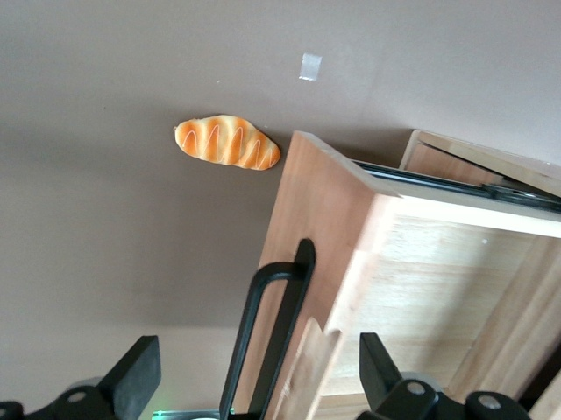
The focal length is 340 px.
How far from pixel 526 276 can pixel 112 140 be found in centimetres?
50.5

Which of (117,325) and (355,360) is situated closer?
(355,360)

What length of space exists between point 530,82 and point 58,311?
80.0 centimetres

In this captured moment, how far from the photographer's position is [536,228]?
26.4 cm

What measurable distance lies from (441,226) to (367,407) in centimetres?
23.4

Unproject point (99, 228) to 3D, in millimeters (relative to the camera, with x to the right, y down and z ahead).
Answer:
(-247, 18, 454)

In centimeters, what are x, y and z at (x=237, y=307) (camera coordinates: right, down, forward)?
(-7.6, 15.5, 57.1)

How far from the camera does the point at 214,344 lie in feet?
1.943

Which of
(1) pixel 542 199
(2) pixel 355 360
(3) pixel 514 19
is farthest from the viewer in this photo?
(3) pixel 514 19

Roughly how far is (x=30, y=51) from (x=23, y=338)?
0.396 meters

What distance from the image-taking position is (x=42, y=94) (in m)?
0.374

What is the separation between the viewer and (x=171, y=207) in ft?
1.533

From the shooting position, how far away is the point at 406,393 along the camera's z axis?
100mm

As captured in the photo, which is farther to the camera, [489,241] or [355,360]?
[355,360]

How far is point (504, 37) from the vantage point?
0.490m

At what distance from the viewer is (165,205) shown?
0.464 meters

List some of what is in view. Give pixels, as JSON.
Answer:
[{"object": "handle", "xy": [267, 341]}]

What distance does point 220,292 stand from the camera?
549 millimetres
